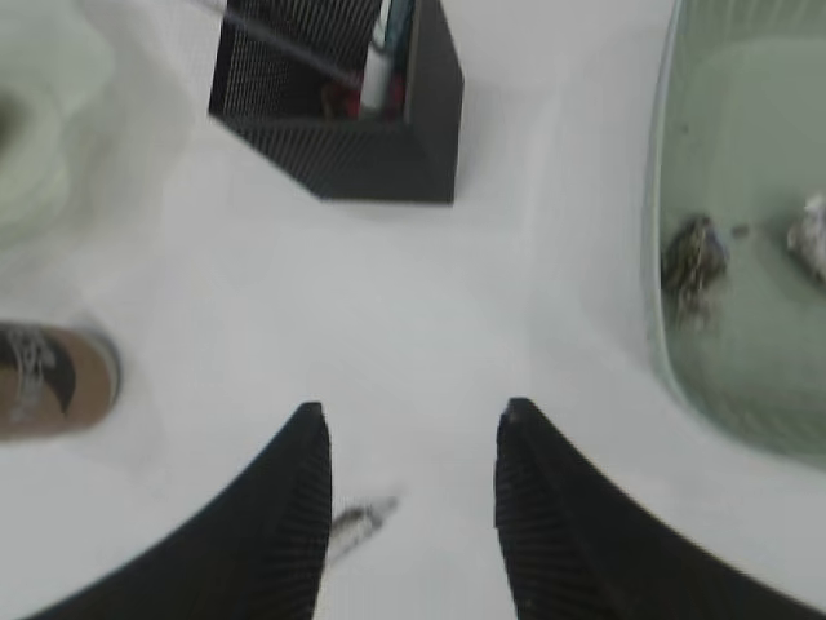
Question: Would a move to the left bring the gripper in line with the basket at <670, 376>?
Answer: Nope

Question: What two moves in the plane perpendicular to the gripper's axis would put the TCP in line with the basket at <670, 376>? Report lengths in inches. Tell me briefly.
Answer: You'd move 3.2 in right and 1.3 in down.

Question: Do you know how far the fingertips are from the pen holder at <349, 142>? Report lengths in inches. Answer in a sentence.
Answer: The gap between the jaw tips and the pen holder at <349, 142> is about 5.4 in.

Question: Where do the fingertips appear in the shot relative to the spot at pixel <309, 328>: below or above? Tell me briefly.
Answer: In the shot, the fingertips are below the spot at pixel <309, 328>.

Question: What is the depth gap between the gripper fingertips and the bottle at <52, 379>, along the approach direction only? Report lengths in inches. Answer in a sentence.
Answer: The along-axis distance from the fingertips to the bottle at <52, 379> works out to 5.7 in.

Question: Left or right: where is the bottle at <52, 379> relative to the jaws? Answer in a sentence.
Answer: To line up with the bottle at <52, 379>, the gripper must shift left.

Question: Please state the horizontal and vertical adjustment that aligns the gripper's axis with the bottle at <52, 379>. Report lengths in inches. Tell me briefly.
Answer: Go 6.1 in left and 3.2 in down.

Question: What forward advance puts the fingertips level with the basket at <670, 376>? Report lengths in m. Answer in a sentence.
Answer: Along the gripper's pointing direction, the basket at <670, 376> lies ahead of the fingertips by 0.065 m.

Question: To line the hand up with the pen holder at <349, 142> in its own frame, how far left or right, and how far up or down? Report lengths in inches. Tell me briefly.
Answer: The gripper should go 0.8 in left and 1.0 in up.

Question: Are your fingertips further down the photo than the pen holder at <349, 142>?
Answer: Yep.

